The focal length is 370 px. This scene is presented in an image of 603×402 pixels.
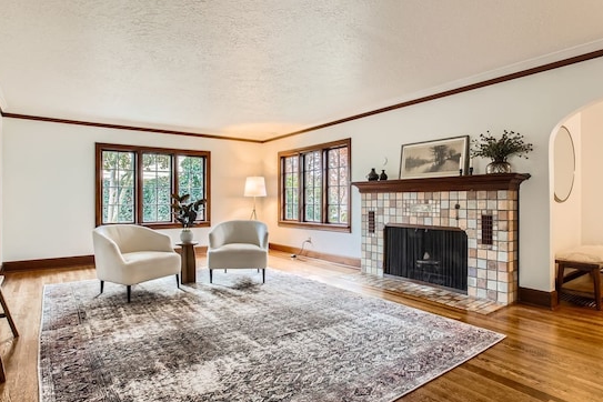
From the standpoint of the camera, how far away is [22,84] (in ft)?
13.7

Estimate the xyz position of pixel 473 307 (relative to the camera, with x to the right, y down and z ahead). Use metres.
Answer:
(1.70, 1.05, 3.70)

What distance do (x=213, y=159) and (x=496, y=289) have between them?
5.34m

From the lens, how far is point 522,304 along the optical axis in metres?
3.81

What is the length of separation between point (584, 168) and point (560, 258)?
5.65 feet

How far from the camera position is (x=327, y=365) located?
93.7 inches

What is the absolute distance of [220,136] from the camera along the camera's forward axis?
23.8ft

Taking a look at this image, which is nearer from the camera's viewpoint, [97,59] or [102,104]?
[97,59]

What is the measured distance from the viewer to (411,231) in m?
4.81

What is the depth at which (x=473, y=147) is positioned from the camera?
14.0 ft

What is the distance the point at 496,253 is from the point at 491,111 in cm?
155

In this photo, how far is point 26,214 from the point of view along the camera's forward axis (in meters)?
5.48

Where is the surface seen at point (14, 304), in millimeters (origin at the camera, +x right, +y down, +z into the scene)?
(-2944, 1067, 3709)

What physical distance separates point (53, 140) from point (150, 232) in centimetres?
266

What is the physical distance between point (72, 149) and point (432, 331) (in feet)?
19.2

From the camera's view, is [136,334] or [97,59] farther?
[97,59]

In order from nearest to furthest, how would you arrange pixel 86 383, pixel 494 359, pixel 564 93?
pixel 86 383
pixel 494 359
pixel 564 93

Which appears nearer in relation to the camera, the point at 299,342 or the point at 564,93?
the point at 299,342

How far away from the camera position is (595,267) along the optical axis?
3.66 m

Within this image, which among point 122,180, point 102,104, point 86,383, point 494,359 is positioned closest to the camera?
point 86,383

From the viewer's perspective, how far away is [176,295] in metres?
4.07

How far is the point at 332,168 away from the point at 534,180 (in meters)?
3.15

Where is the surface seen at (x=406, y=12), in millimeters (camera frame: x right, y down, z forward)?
(751, -1344, 2660)
